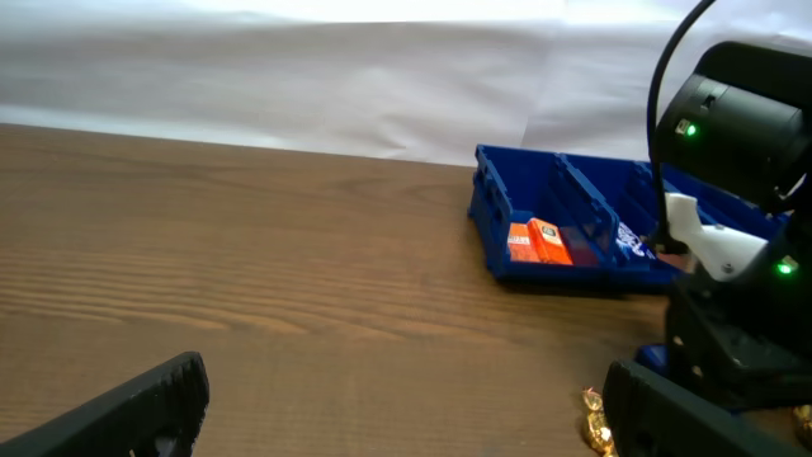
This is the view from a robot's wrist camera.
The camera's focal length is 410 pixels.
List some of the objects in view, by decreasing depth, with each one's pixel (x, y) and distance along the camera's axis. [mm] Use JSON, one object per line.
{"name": "orange box", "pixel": [546, 238], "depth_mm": 420}
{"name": "orange box", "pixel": [520, 246], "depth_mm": 401}
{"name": "blue plastic bin", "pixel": [588, 197], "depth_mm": 393}

